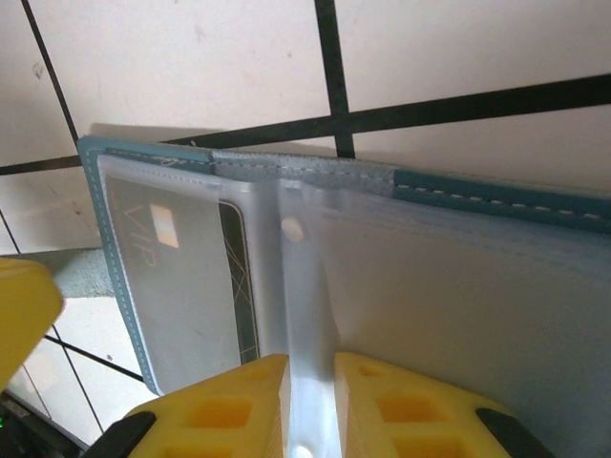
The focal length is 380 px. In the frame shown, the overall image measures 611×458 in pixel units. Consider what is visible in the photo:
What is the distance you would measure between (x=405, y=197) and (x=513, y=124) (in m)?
0.020

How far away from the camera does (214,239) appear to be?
91 mm

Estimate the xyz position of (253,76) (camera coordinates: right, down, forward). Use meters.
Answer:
(-0.011, -0.033, 0.079)

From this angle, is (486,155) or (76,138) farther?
(76,138)

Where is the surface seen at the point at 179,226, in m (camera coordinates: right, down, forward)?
(-0.032, -0.002, 0.097)

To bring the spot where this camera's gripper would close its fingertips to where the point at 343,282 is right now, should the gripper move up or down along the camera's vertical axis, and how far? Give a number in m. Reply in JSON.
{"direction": "up", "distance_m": 0.024}

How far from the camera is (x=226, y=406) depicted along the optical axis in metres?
0.071

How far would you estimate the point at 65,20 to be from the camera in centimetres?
10.5

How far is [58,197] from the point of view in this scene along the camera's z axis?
0.487 ft

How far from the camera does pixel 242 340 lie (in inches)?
3.95

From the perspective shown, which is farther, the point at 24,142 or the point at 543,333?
the point at 24,142

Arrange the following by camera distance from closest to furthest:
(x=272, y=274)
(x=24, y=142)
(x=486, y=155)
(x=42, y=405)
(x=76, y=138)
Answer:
(x=486, y=155) < (x=272, y=274) < (x=76, y=138) < (x=24, y=142) < (x=42, y=405)

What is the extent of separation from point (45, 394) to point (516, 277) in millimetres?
347

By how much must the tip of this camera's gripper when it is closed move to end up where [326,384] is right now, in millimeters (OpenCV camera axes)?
(3, 4, 2)

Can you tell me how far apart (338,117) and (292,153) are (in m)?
0.013

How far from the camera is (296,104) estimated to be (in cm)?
7.6

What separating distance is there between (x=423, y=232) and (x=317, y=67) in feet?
0.119

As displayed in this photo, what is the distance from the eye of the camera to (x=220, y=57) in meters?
0.081

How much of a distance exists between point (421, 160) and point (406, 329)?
3.4 centimetres

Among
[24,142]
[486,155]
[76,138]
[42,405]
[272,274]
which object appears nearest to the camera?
[486,155]

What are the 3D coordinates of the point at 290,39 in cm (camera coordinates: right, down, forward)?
(-0.3, -3.7, 7.1)

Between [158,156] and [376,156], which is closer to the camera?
[376,156]

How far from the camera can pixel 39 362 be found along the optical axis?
26.0 cm

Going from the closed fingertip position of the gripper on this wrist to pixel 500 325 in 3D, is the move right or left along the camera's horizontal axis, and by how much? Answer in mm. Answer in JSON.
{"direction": "right", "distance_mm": 32}

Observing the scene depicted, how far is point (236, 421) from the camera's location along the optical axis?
0.233 ft

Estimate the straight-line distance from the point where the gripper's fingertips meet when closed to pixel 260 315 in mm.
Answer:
19
